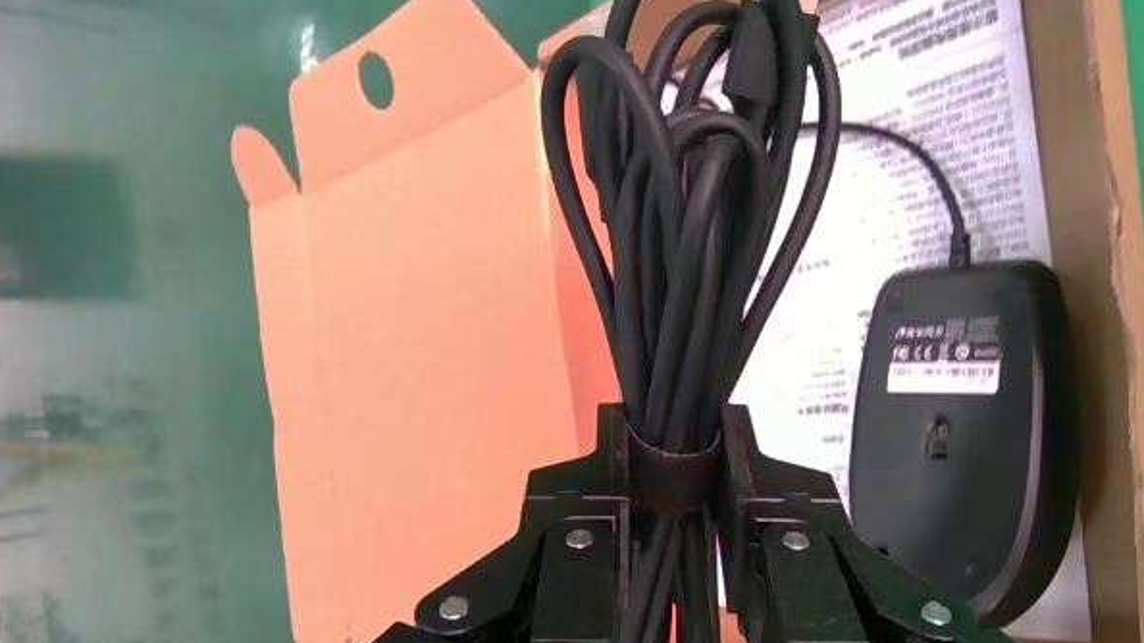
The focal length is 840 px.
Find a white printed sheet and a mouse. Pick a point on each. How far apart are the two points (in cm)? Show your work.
White printed sheet: at (948, 81), depth ≈ 23.7 cm
Mouse: at (962, 437), depth ≈ 22.0 cm
Offset in the image plane ≈ 10.1 cm
Depth offset = 23.7 - 22.0 = 1.7 cm
Total distance = sqrt(offset in the image plane^2 + depth offset^2) = sqrt(10.1^2 + 1.7^2) = 10.2 cm
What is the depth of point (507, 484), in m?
0.38
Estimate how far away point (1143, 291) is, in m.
0.21
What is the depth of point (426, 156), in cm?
39.6
